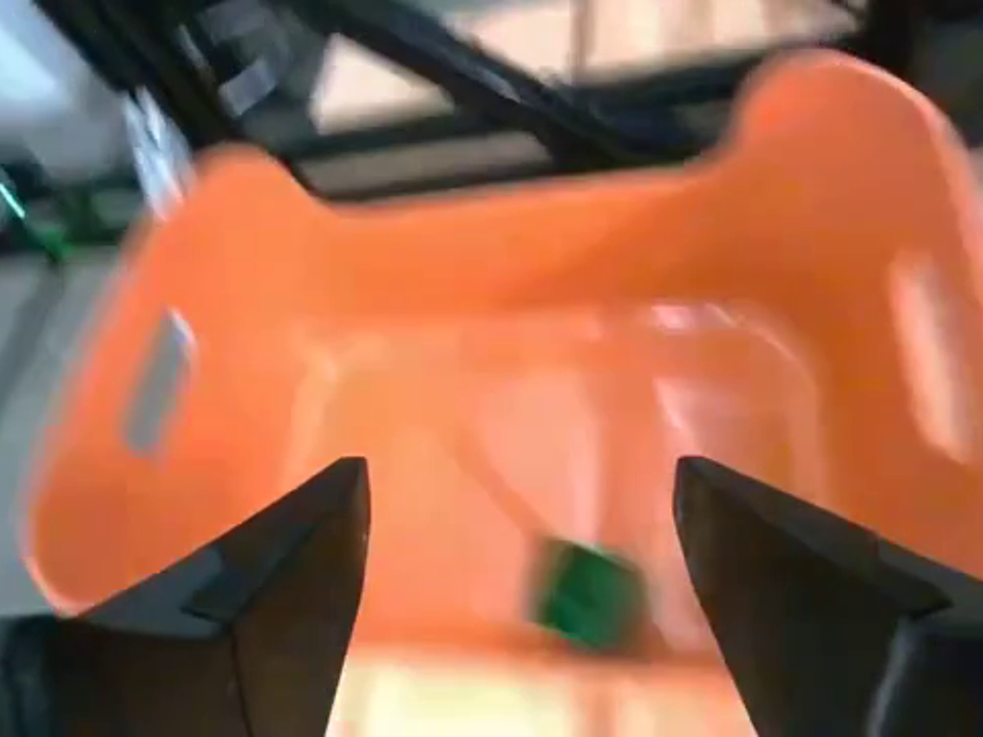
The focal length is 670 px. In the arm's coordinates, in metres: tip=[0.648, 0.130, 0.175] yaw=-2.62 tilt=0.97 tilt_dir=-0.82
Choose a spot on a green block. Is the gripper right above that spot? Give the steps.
Green block: at (588, 596)
Spot straight below the gripper: (637, 656)
Gap right in the picture ~ -0.015 m
Gap up in the picture ~ 0.021 m
Picture right, in the arm's axes = (cos(yaw), sin(yaw)) = (cos(-2.62), sin(-2.62)) = (-0.867, -0.498)
Picture up, in the arm's axes = (-sin(yaw), cos(yaw)) = (0.498, -0.867)
Move = gap right * picture right + gap up * picture up = -0.015 * (-0.867, -0.498) + 0.021 * (0.498, -0.867) = (0.023, -0.011) m
Target = tip + move = (0.648, 0.130) + (0.023, -0.011) = (0.671, 0.119) m
Length of the move = sqrt(0.023**2 + (-0.011)**2) = 0.025 m
Lined up (within 0.02 m)? 0.025 >= 0.02, so no
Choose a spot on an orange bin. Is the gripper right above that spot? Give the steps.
Orange bin: at (521, 338)
Spot straight below the gripper: (637, 656)
Gap right in the picture ~ -0.036 m
Gap up in the picture ~ 0.144 m
Picture right, in the arm's axes = (cos(yaw), sin(yaw)) = (cos(-2.62), sin(-2.62)) = (-0.867, -0.498)
Picture up, in the arm's axes = (-sin(yaw), cos(yaw)) = (0.498, -0.867)
Move = gap right * picture right + gap up * picture up = -0.036 * (-0.867, -0.498) + 0.144 * (0.498, -0.867) = (0.103, -0.107) m
Target = tip + move = (0.648, 0.130) + (0.103, -0.107) = (0.751, 0.023) m
Length of the move = sqrt(0.103**2 + (-0.107)**2) = 0.149 m
Lined up (within 0.02 m)? 0.149 >= 0.02, so no
